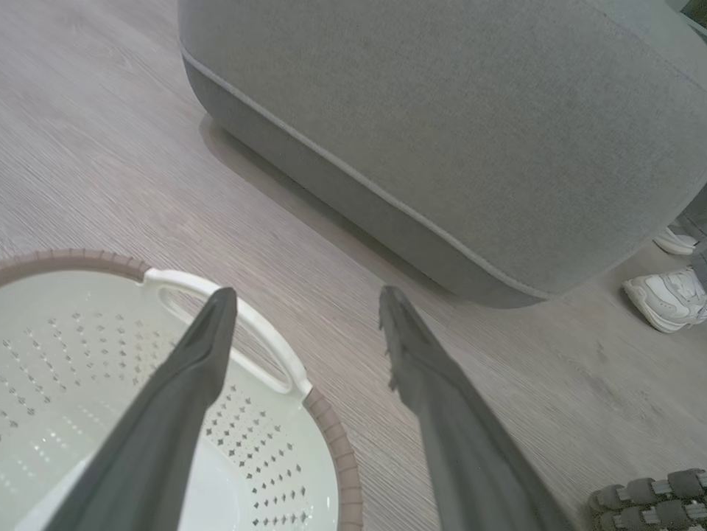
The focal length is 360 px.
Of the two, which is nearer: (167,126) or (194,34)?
(194,34)

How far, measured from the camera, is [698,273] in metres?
0.707

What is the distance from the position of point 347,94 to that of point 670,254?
3.494 ft

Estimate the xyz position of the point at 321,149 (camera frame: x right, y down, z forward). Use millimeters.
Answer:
(-38, -133, 404)

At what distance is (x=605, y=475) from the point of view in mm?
480

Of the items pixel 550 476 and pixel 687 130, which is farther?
pixel 550 476

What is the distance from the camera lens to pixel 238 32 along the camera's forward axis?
36.9cm

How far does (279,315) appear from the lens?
41.6 cm

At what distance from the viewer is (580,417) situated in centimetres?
52.4

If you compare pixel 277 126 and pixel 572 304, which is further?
pixel 572 304

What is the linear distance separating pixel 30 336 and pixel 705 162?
1.644 feet

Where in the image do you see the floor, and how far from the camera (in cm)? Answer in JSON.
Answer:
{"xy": [33, 147], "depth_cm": 40.4}

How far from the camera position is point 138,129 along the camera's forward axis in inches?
19.78

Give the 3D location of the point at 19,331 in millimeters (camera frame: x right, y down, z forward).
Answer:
(-191, 38, 183)

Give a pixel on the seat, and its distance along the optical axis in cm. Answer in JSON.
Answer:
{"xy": [475, 126], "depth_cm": 33.6}

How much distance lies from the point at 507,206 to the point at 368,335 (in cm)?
21.6

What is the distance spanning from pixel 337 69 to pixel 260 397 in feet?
1.023

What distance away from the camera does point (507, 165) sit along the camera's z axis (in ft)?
1.126

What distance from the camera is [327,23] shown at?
1.092 ft
